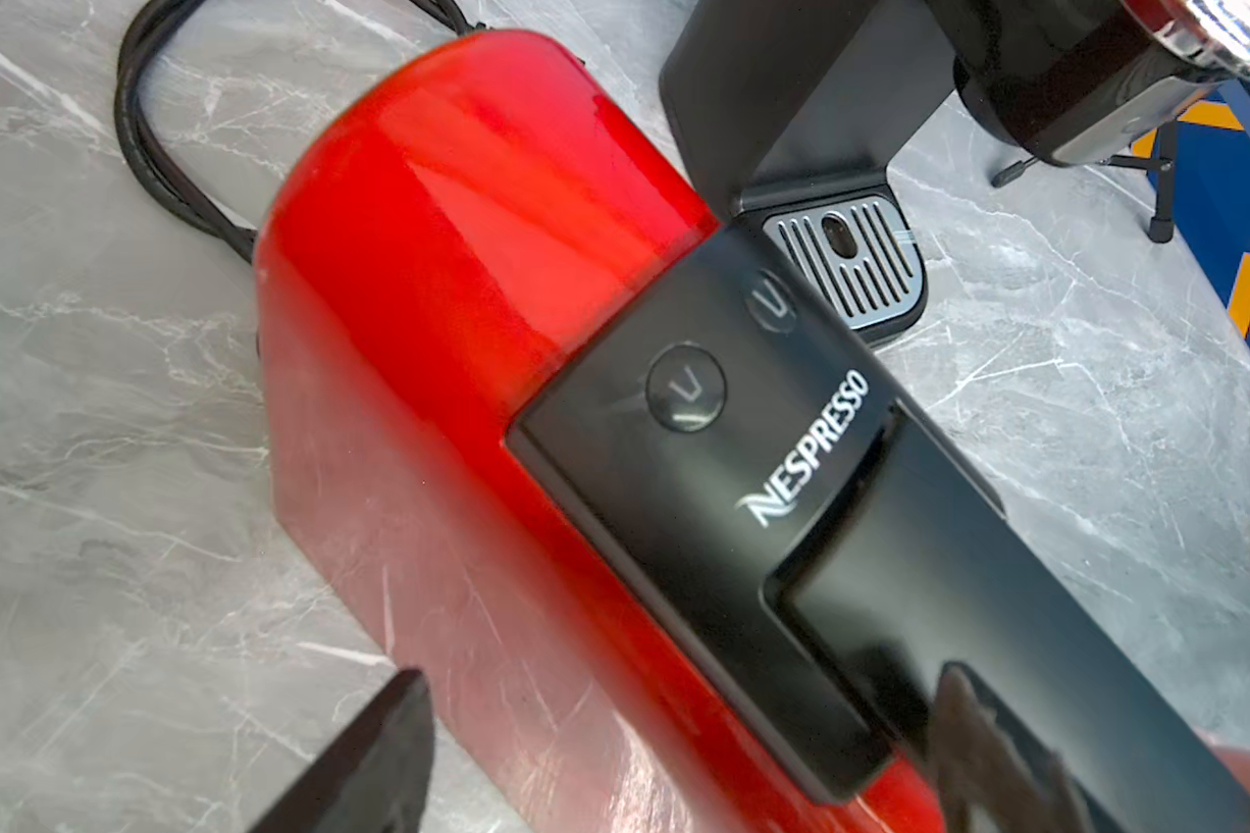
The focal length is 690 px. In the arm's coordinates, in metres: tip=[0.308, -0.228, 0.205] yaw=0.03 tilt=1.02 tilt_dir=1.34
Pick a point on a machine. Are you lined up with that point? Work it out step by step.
Machine: pixel (472, 221)
Spot straight below the gripper: (478, 709)
Gap right in the image ~ -0.039 m
Gap up in the image ~ 0.066 m
Image right, in the arm's axes = (cos(yaw), sin(yaw)) = (cos(0.03), sin(0.03)) = (1.000, 0.030)
Image up, in the arm's axes = (-sin(yaw), cos(yaw)) = (-0.030, 1.000)
Move = gap right * image right + gap up * image up = -0.039 * (1.000, 0.030) + 0.066 * (-0.030, 1.000) = (-0.041, 0.065) m
Target = tip + move = (0.308, -0.228) + (-0.041, 0.065) = (0.267, -0.163) m
Distance to move = sqrt((-0.041)**2 + 0.065**2) = 0.077 m
Lined up (within 0.02 m)? 0.077 >= 0.02, so no
